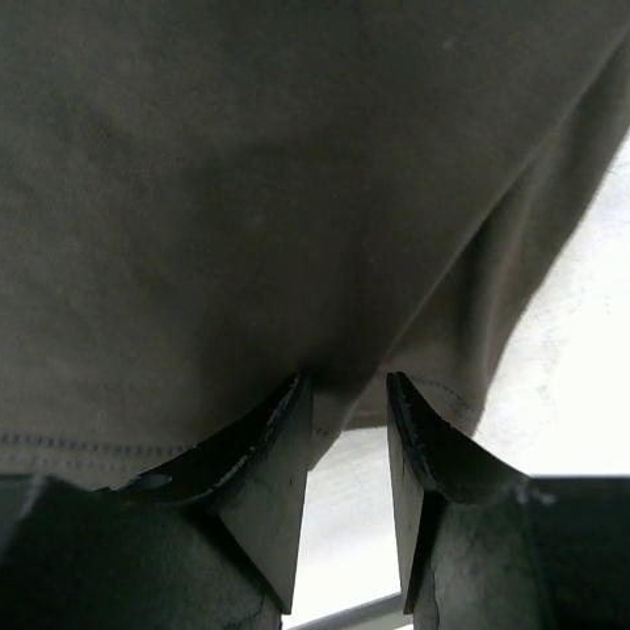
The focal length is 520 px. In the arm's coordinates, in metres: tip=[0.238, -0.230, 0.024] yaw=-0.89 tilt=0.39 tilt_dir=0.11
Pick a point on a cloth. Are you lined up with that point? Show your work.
Cloth: pixel (215, 197)
Spot straight below the gripper: (348, 369)
Gap right in the picture ≈ -0.030 m
Gap up in the picture ≈ 0.055 m
Picture right, in the arm's axes = (cos(yaw), sin(yaw)) = (cos(-0.89), sin(-0.89)) = (0.629, -0.777)
Picture up, in the arm's axes = (-sin(yaw), cos(yaw)) = (0.777, 0.629)
Move = gap right × picture right + gap up × picture up = -0.030 × (0.629, -0.777) + 0.055 × (0.777, 0.629) = (0.024, 0.058) m
Target = tip + move = (0.238, -0.230) + (0.024, 0.058) = (0.262, -0.172) m
Distance to move = √(0.024² + 0.058²) = 0.063 m
Lined up (within 0.02 m)? 0.063 ≥ 0.02, so no
